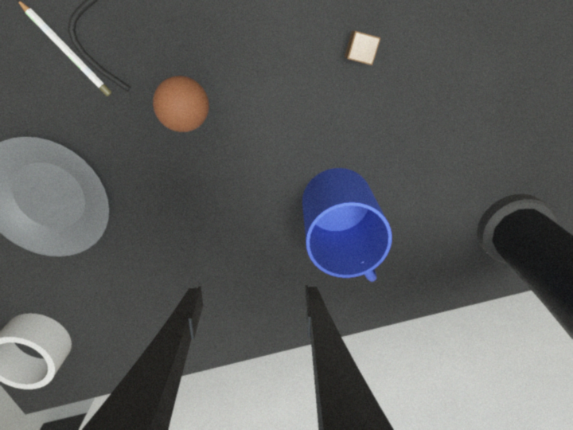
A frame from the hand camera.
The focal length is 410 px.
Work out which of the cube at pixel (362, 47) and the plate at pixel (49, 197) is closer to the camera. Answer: The cube.
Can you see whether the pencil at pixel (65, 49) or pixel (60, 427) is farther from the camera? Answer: Pixel (60, 427).
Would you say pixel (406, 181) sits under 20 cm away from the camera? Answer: No.
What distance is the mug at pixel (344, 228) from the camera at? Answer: 51.8 cm.
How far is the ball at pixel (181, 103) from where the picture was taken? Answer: 40.1 cm.
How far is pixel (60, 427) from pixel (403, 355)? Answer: 184.2 cm.
